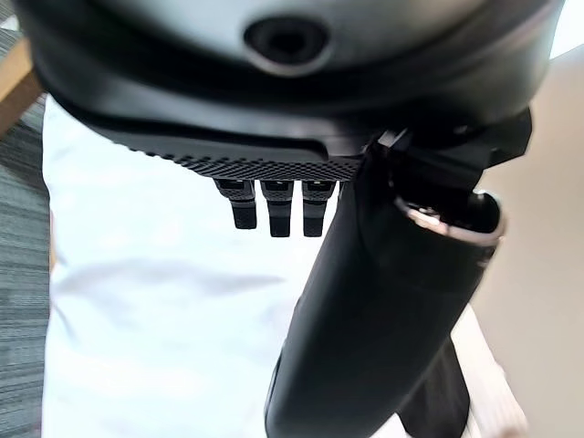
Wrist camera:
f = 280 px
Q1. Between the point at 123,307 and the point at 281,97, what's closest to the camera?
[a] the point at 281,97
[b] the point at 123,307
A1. a

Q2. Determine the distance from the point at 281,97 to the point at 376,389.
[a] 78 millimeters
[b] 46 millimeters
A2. a

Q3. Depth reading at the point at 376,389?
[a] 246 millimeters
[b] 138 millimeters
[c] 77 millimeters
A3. c

